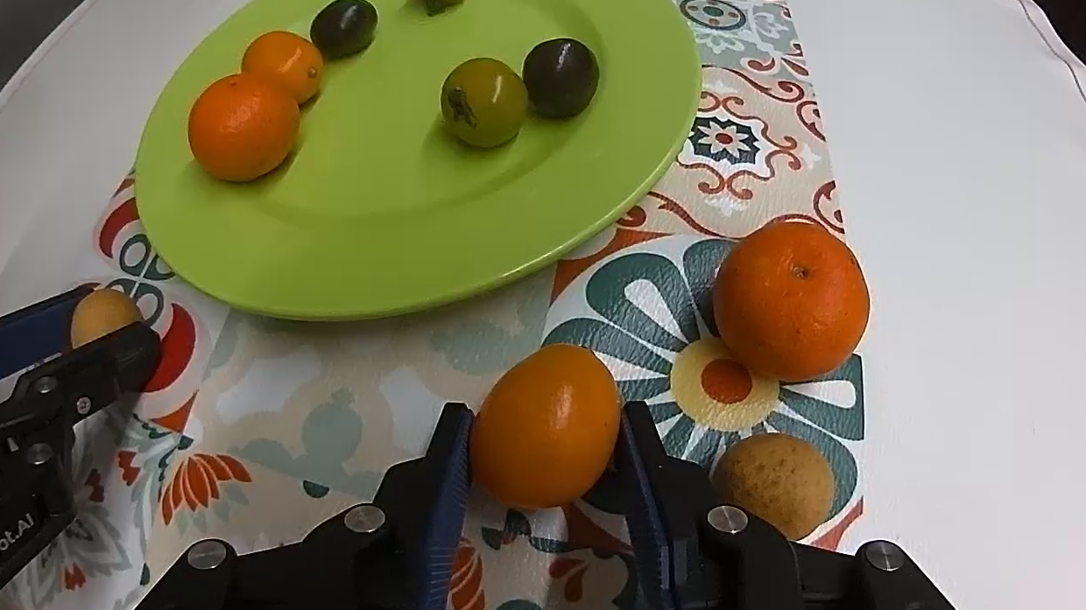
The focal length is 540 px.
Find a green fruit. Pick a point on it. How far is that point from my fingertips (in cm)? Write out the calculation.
Where the fingertips would meet: at (549, 422), depth ~ 12.9 cm
Green fruit: at (481, 98), depth ~ 15.6 cm
Forward = object depth - fingertip depth = 15.6 - 12.9 = 2.7 cm
Right of the fingertips ~ -2.0 cm
Down from the fingertips ~ -8.9 cm
Total distance = sqrt(forward**2 + right**2 + down**2) = sqrt(2.7**2 + (-2.0)**2 + (-8.9)**2) = 9.5 cm
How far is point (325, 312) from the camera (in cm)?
12.6
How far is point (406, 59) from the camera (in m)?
0.203
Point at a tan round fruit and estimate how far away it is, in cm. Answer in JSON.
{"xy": [778, 478], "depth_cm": 10.2}
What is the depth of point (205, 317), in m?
0.150
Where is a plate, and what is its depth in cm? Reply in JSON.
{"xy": [384, 217], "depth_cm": 15.9}
